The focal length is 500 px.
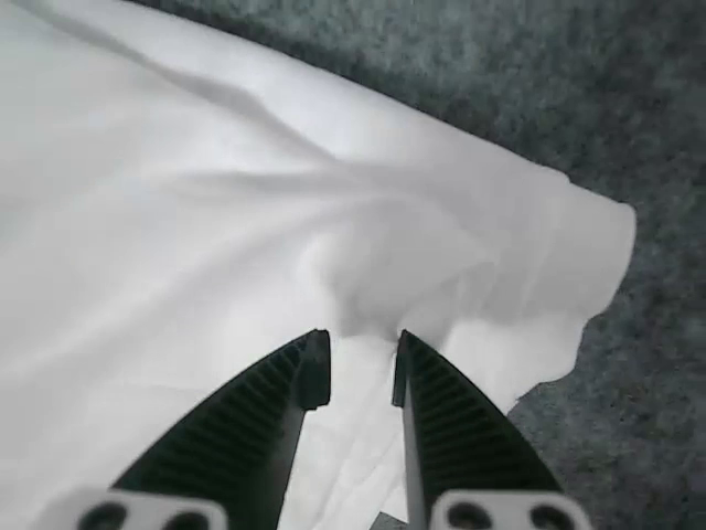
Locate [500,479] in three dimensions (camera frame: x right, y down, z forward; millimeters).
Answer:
(23, 35, 82)

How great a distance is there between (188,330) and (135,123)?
0.061 m

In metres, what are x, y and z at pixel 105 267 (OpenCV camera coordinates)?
(-0.074, 0.001, 0.143)

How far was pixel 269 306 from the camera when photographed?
14.6 cm

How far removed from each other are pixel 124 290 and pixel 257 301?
0.039 meters

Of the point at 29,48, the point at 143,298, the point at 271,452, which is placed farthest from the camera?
the point at 143,298

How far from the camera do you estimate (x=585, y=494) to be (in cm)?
19.3

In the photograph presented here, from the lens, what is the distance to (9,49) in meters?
0.122

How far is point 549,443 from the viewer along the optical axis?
0.599ft

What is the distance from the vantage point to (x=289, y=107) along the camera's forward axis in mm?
126

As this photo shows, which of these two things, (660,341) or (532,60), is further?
(660,341)

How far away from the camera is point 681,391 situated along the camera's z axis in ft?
0.565

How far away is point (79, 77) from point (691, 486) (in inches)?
9.67

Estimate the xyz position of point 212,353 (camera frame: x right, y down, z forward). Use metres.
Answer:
(-0.047, 0.027, 0.153)

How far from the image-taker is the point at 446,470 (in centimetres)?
8.5

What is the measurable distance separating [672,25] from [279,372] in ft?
0.425

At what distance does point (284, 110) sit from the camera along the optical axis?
126 mm

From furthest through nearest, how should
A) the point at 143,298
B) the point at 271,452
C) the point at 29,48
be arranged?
the point at 143,298, the point at 29,48, the point at 271,452

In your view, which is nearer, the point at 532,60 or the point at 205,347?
the point at 532,60

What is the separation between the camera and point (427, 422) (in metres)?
0.098

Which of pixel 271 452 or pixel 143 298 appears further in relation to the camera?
pixel 143 298

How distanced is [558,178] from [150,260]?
0.115 m

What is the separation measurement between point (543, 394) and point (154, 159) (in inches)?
5.68
